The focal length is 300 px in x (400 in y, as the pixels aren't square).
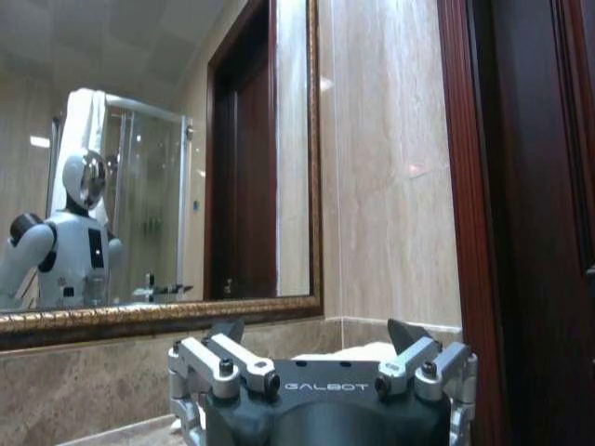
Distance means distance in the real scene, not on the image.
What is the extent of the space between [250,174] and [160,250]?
4.365 feet

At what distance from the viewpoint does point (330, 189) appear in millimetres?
1026

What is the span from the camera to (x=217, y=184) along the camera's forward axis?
185.1cm

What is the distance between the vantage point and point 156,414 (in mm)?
620

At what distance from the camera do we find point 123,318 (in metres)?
0.60

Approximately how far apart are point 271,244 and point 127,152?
64.25 inches

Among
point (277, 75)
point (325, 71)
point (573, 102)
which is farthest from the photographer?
point (277, 75)

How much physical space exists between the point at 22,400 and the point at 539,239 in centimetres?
101.8

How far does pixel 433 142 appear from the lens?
783 mm

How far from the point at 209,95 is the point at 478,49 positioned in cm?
163.6

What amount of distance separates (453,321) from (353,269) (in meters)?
0.32

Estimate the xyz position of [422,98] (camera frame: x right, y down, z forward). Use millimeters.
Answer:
(330, -259, 820)

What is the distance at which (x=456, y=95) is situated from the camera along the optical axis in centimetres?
72.1

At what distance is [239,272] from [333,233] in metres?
0.79

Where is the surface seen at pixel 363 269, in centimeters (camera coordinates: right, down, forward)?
(18.9, 10.0, 91.8)

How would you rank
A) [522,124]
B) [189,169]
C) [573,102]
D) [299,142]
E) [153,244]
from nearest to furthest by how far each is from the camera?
[573,102] < [522,124] < [299,142] < [189,169] < [153,244]

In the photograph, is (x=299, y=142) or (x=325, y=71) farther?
(x=299, y=142)

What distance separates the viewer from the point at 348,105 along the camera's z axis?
1.03 metres

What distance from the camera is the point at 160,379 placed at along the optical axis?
24.90 inches

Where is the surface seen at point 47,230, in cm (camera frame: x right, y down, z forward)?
(-92.7, 1.5, 111.5)

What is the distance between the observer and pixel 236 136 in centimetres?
179.0

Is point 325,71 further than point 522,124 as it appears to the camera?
Yes

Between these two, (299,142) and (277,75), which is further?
(277,75)
